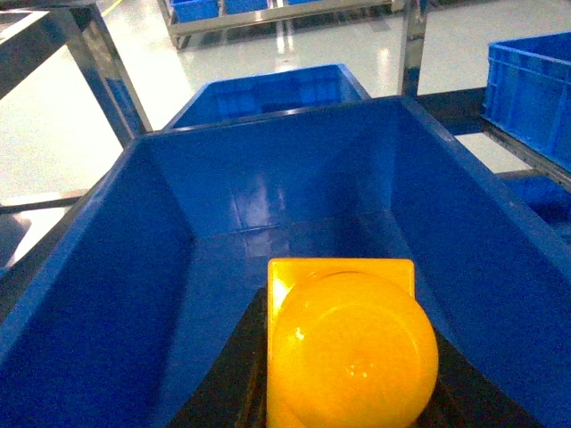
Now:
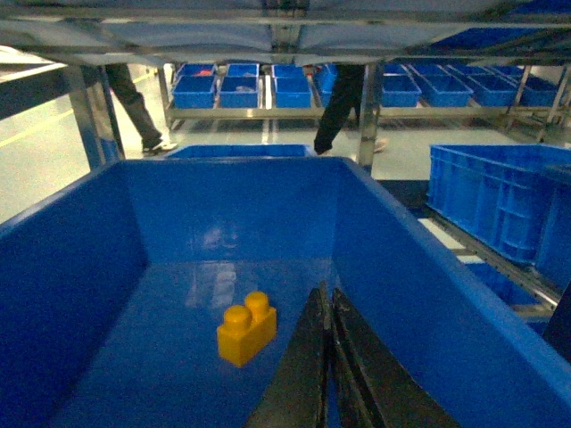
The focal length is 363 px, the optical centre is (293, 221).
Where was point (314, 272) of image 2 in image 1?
[374, 231]
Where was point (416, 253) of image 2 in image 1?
[538, 266]
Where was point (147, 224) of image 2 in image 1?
[187, 199]
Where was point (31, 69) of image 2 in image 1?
[19, 22]
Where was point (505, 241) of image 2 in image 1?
out of view
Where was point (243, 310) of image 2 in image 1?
hidden
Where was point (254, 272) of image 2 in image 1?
[309, 237]
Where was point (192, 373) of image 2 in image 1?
hidden
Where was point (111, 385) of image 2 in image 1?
[192, 389]
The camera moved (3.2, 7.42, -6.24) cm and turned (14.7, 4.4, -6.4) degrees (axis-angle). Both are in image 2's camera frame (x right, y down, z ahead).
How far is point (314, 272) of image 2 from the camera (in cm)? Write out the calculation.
Same point in image 1: (374, 231)
Lens distortion: small
Corrected for the turn = (374, 231) rotated by (-14.7, -4.4, 6.4) degrees = (341, 334)
Shift in y = 334 - 272 = 62 px
Pixels from centre = 334 - 221 = 113 px
Depth = (focal length × move down - pixels from centre × move ahead) / shift = (363 × 7.42 - 113 × (-6.24)) / 62 = (2693.46 - (-705.12)) / 62 = 3398.58 / 62 = 54.8 cm
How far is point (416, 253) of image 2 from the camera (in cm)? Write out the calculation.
Same point in image 1: (538, 266)
Lens distortion: small
Corrected for the turn = (538, 266) rotated by (-14.7, -4.4, 6.4) degrees = (504, 388)
Shift in y = 388 - 253 = 135 px
Pixels from centre = 388 - 221 = 167 px
Depth = (focal length × move down - pixels from centre × move ahead) / shift = (363 × 7.42 - 167 × (-6.24)) / 135 = (2693.46 - (-1042.08)) / 135 = 3735.54 / 135 = 27.7 cm
